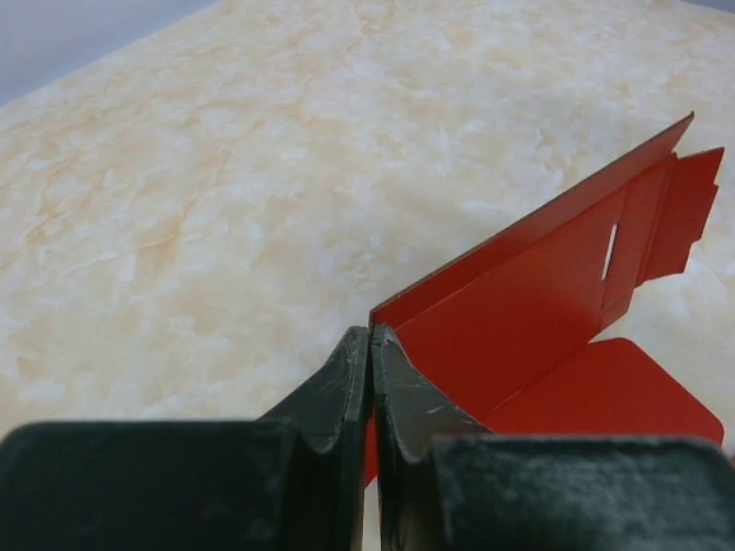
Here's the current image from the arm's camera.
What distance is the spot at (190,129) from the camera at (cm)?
40.5 cm.
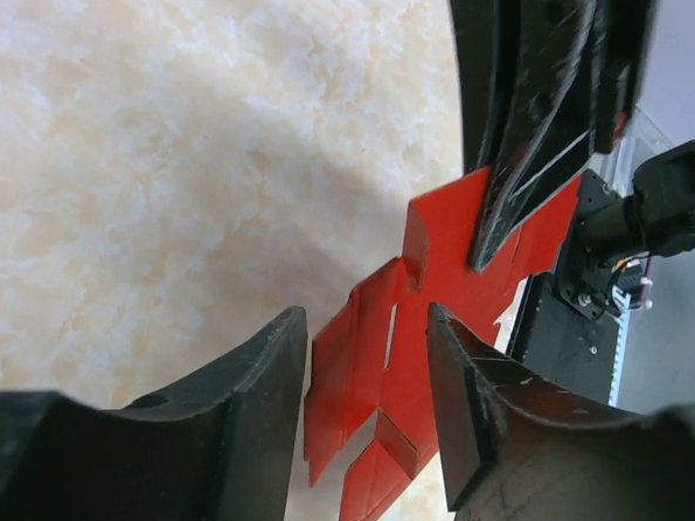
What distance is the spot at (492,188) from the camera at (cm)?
18.9 cm.
